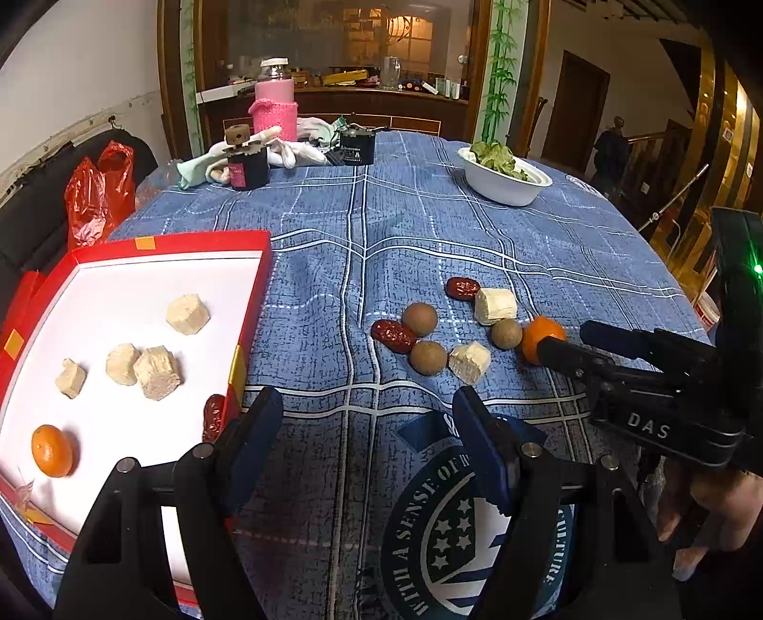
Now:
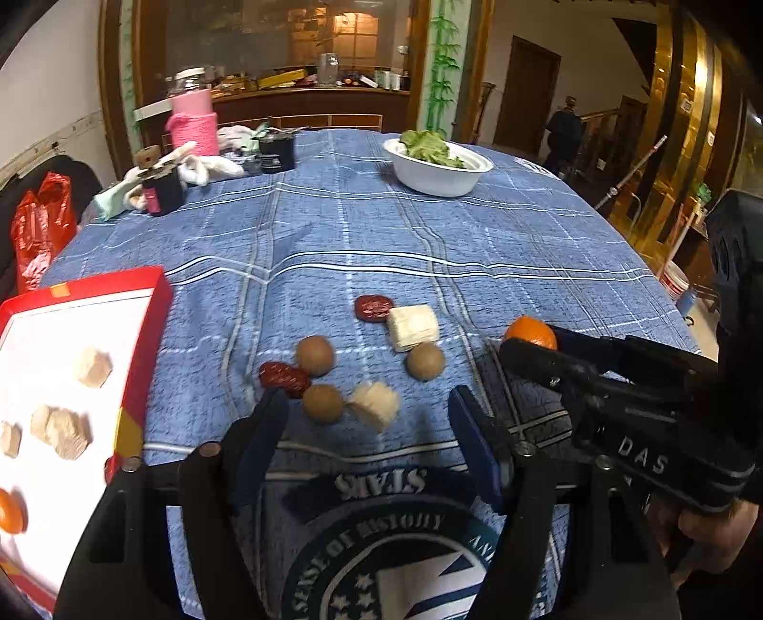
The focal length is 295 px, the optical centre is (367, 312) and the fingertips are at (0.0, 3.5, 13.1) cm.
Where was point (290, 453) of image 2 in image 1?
[409, 390]
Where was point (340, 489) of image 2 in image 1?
[446, 424]
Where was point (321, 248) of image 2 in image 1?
[414, 235]
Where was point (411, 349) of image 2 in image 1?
[494, 323]
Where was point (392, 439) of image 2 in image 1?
[481, 392]
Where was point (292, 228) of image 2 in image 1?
[384, 215]
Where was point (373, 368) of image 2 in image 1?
[462, 336]
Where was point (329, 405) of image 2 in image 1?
[436, 357]
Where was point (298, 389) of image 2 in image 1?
[408, 344]
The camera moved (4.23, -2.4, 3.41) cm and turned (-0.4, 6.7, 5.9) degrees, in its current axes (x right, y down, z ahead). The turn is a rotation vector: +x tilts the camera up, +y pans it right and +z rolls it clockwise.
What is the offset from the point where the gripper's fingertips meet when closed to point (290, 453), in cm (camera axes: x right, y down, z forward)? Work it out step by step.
Same point in image 1: (409, 390)
Lens distortion: too large to triangulate
Estimated depth ≈ 12.1 cm
Right of the camera ≈ -3.6 cm
Down from the camera ≈ 6.5 cm
Offset = (right, down, depth) - fingertips = (-3.6, 6.5, 12.1) - (0.0, 3.5, 13.1) = (-3.6, 3.0, -1.0) cm
Between the fingers? no
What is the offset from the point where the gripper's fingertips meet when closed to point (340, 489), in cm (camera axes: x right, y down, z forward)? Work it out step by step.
Same point in image 1: (446, 424)
Lens distortion: too large to triangulate
Estimated depth ≈ 11.4 cm
Right of the camera ≈ -1.2 cm
Down from the camera ≈ 7.9 cm
Offset = (right, down, depth) - fingertips = (-1.2, 7.9, 11.4) - (0.0, 3.5, 13.1) = (-1.2, 4.4, -1.7) cm
Between the fingers? no
